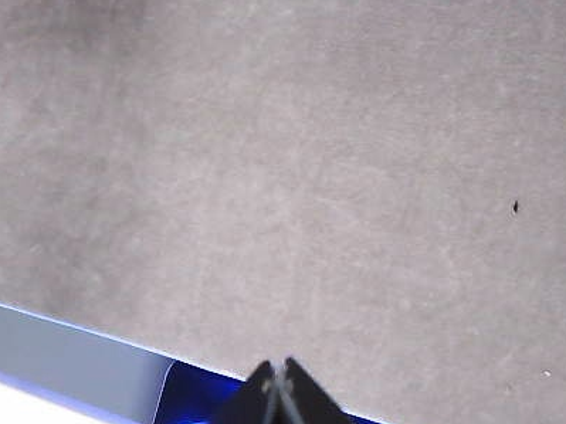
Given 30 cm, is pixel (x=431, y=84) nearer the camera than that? Nope.
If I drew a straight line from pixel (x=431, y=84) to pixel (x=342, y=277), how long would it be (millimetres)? 117
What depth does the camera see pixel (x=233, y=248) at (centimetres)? 38.1
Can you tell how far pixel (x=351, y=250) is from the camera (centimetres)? 35.8
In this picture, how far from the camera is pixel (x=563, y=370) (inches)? 12.4
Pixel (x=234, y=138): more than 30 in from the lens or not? Nope.
